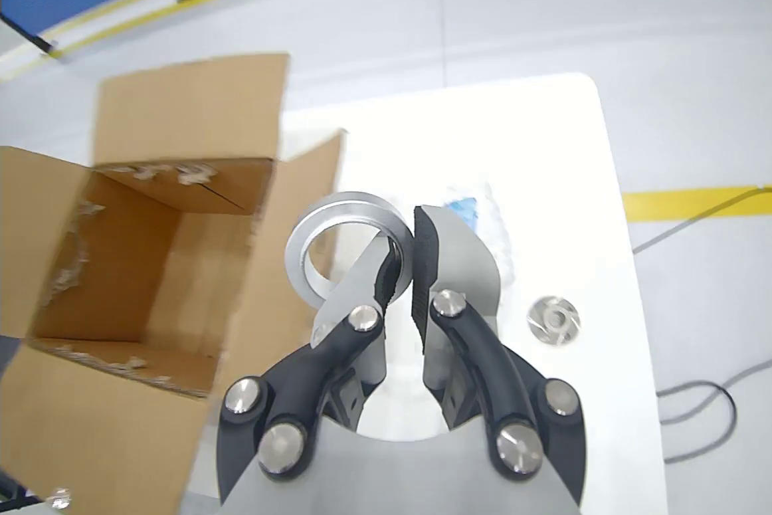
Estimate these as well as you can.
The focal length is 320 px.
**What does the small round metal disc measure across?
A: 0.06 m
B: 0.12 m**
A

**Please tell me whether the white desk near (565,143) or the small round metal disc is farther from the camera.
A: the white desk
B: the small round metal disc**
A

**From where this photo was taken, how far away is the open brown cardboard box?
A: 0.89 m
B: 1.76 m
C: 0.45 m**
C

